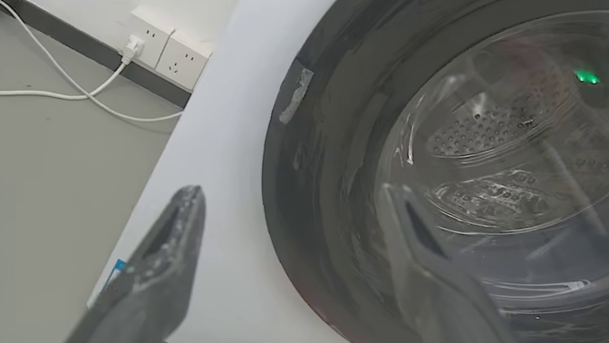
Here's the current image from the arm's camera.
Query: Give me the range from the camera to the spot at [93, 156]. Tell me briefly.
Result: Estimated at 0.839 m.
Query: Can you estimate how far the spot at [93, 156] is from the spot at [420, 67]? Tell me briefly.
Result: Somewhere around 0.702 m.
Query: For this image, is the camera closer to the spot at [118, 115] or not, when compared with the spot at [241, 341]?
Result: no
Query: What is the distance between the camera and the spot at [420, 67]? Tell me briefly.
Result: It's roughly 0.337 m from the lens.
